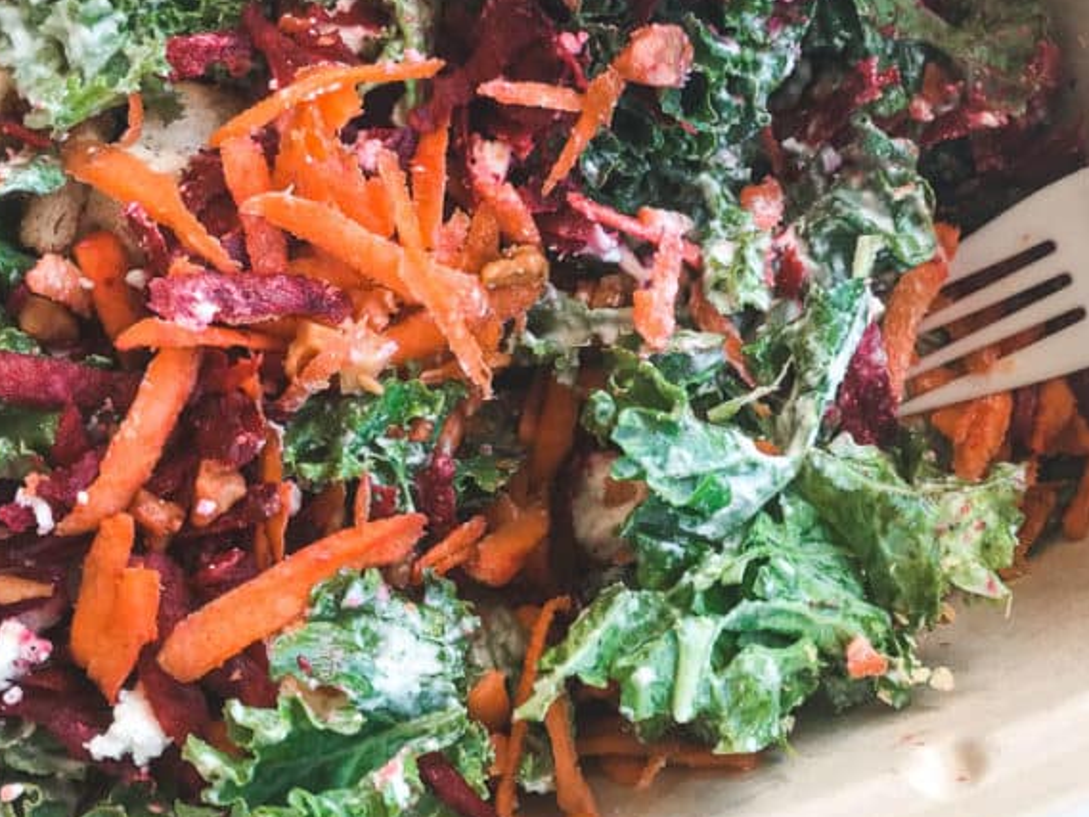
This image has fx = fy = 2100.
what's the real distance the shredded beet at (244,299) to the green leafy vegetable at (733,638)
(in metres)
about 0.079 m
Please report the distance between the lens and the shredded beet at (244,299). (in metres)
about 0.274 m
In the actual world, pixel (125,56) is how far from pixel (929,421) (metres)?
about 0.125 m
